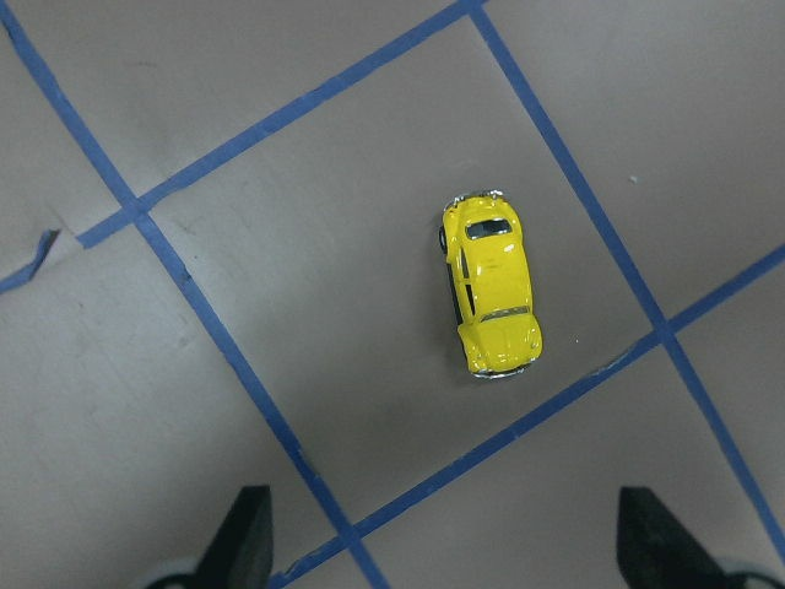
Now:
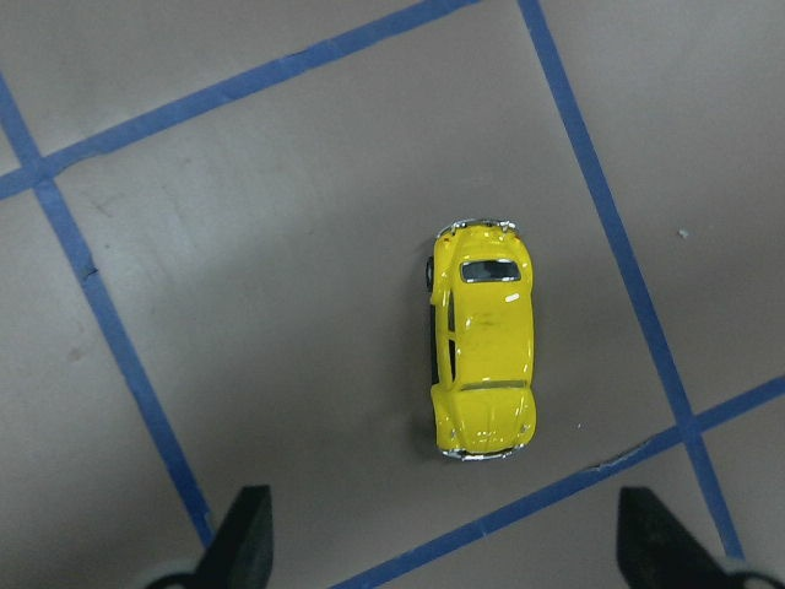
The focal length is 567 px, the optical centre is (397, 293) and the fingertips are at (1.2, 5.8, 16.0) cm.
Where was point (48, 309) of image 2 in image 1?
[158, 310]
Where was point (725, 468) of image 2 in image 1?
[698, 358]
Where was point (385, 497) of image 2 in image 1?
[435, 417]
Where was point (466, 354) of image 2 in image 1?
[480, 292]
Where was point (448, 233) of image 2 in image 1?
[451, 206]
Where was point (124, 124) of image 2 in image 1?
[194, 164]
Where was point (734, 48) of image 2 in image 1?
[646, 29]
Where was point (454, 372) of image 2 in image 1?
[473, 309]
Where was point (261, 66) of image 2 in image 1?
[289, 104]
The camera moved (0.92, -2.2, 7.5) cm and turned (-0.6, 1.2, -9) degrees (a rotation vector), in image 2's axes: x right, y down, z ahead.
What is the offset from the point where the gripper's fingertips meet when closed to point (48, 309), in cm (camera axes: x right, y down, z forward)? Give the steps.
In image 1: (158, 310)
Lens distortion: small
Corrected for the turn = (158, 310) rotated by (0.6, -1.2, 9) degrees = (145, 265)
Shift in x = 145 − 48 = 97 px
Pixels from centre = 145 − 397 = -252 px
Depth = (focal length × move right − pixels from centre × move ahead) / shift = (567 × 0.92 − (-252) × 7.5) / 97 = (521.64 − (-1890)) / 97 = 2411.64 / 97 = 24.9 cm
Right of the camera = (x − centre x) × depth / focal length = (48 − 397) × 24.9 / 567 = -15.3 cm
Down from the camera = (y − centre y) × depth / focal length = (309 − 293) × 24.9 / 567 = 0.7 cm
From the fingertips = (right, down, depth) − fingertips = (-15.3, 0.7, 24.9) − (1.2, 5.8, 16.0) = (-16.5, -5.1, 8.9) cm
Would closing now pinch that exact spot? no
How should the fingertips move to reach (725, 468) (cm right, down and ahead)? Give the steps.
In image 1: (698, 358)
Lens distortion: small
Corrected for the turn = (698, 358) rotated by (0.6, -1.2, 9) degrees = (669, 396)
Shift in y = 396 − 468 = -72 px
Pixels from centre = 396 − 293 = 103 px
Depth = (focal length × move down − pixels from centre × move ahead) / shift = (567 × (-2.2) − 103 × 7.5) / (-72) = (-1247.4 − 772.5) / (-72) = -2019.9 / (-72) = 28.1 cm
Right of the camera = (x − centre x) × depth / focal length = (725 − 397) × 28.1 / 567 = 16.3 cm
Down from the camera = (y − centre y) × depth / focal length = (468 − 293) × 28.1 / 567 = 8.7 cm
From the fingertips = (right, down, depth) − fingertips = (16.3, 8.7, 28.1) − (1.2, 5.8, 16.0) = (15.1, 2.9, 12.1) cm
Would closing now pinch that exact spot? no
